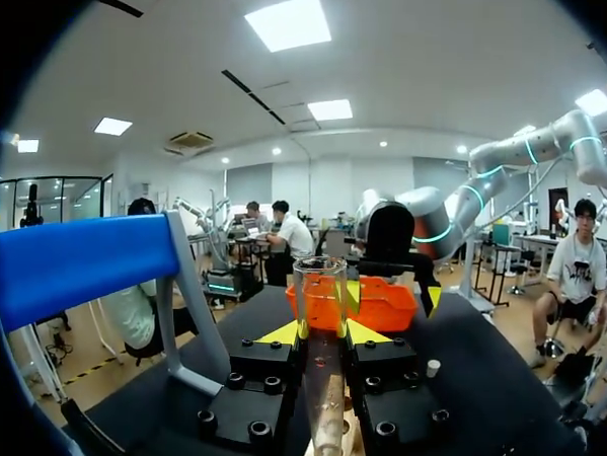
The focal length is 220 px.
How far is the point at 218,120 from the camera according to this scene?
9.765 ft

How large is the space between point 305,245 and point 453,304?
6.493ft

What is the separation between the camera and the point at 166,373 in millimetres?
257

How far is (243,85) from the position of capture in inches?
83.95

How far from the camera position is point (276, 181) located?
5702 millimetres

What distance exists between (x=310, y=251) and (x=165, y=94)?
274.0 cm

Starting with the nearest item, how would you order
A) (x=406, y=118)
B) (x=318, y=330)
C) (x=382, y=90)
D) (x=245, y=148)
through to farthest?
(x=318, y=330) < (x=382, y=90) < (x=406, y=118) < (x=245, y=148)

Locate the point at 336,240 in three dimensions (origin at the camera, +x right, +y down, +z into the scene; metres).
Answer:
(0.614, 0.233, 3.927)

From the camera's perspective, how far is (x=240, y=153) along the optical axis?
4.656 metres

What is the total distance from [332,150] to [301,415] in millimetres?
5040

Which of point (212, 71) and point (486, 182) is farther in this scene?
point (212, 71)

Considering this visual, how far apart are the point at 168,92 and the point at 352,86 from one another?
2.298 m

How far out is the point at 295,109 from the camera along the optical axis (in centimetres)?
292.8

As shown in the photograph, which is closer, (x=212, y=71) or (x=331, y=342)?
(x=331, y=342)

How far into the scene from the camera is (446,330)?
0.369 metres

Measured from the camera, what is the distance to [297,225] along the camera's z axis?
2.445m

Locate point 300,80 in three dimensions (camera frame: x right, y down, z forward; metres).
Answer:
(-0.075, -1.765, 2.135)

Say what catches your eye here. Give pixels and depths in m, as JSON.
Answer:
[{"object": "test tube", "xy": [322, 363], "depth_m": 0.082}]
